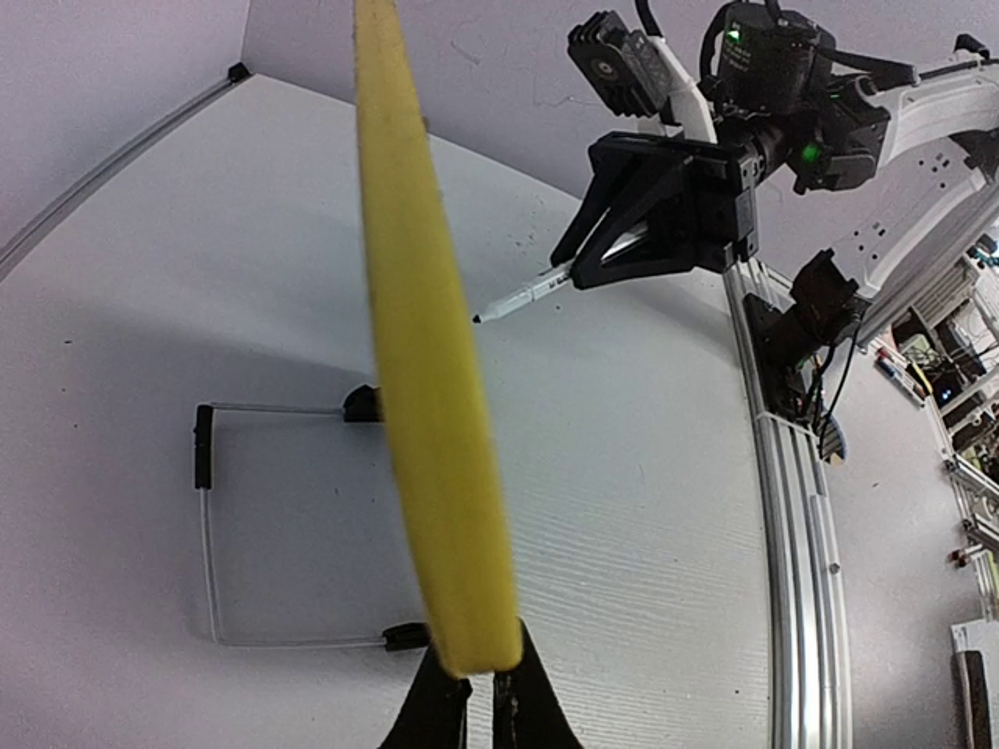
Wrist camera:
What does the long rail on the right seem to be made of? The rail seems to be made of metal.
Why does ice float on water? Ice floats because it is less dense than liquid water.
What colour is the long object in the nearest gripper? The long object is yellow.
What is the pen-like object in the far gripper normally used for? Writing or drawing
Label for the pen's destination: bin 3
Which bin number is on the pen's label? Bin 3
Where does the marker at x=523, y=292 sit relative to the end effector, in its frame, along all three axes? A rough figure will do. 2cm right; 1cm up; 17cm forward
